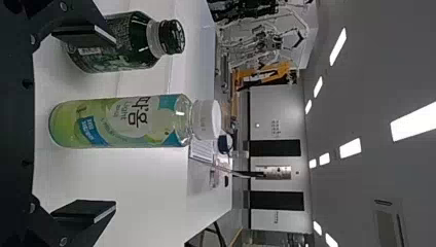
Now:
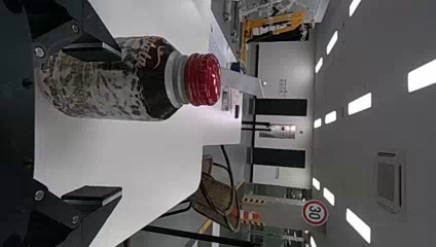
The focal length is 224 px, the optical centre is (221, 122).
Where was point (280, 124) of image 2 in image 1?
[275, 165]
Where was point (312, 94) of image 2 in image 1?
[304, 134]
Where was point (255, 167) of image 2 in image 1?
[253, 212]
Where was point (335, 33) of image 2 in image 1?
[320, 78]
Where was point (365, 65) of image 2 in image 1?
[351, 111]
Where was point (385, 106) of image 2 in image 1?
[374, 152]
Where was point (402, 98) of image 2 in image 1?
[388, 146]
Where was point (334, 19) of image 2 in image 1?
[317, 67]
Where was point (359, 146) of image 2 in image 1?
[355, 191]
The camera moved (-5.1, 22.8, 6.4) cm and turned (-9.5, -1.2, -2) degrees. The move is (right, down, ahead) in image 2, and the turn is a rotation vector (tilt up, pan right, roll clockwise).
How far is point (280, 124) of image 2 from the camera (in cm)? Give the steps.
Same point in image 1: (275, 165)
Lens distortion: small
Corrected for the turn = (275, 165) rotated by (9.5, 1.2, 2) degrees = (278, 129)
Shift in y = 129 - 124 = 5 px, too small to triangulate
Depth by eye ≈ 826.2 cm
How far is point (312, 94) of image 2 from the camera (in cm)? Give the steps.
Same point in image 1: (304, 134)
Lens distortion: small
Corrected for the turn = (304, 134) rotated by (9.5, 1.2, 2) degrees = (310, 100)
Shift in y = 100 - 94 = 6 px, too small to triangulate
Depth by eye ≈ 793.9 cm
